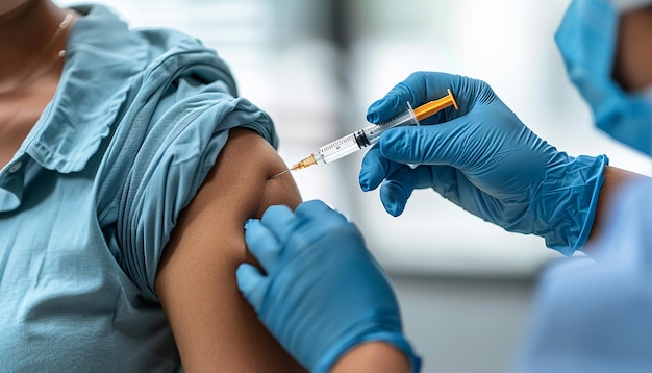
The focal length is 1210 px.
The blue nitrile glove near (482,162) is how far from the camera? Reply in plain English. 841mm or so.
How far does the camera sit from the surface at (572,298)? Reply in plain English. Depth: 676mm.
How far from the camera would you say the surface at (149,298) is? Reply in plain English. 833mm or so.
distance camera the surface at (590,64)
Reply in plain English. It's about 759mm away.
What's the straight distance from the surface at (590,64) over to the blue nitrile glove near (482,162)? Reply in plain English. Best guess: 116mm.
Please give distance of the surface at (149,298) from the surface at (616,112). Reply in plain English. About 336mm, straight-line.
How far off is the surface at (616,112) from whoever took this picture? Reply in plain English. 751mm from the camera.
